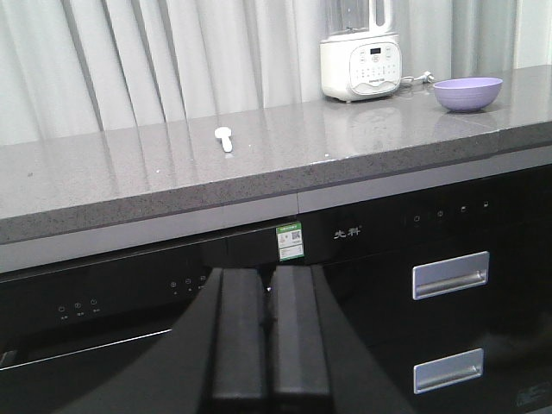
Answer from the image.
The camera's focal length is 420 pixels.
Prompt: camera to the pale spoon at (225, 138) distance pls
Response: 87.3 centimeters, roughly.

Prompt: Depth of the lilac bowl at (467, 92) from the viewer?
Response: 85.8 centimeters from the camera.

Prompt: Camera-to-point (29, 341) range?
Response: I'd say 68.8 centimeters.

Prompt: How far away from the viewer does point (381, 348) sit?
Response: It's about 86.7 centimeters away.

Prompt: Camera-to-point (429, 69) range?
Response: 136.4 centimeters from the camera.

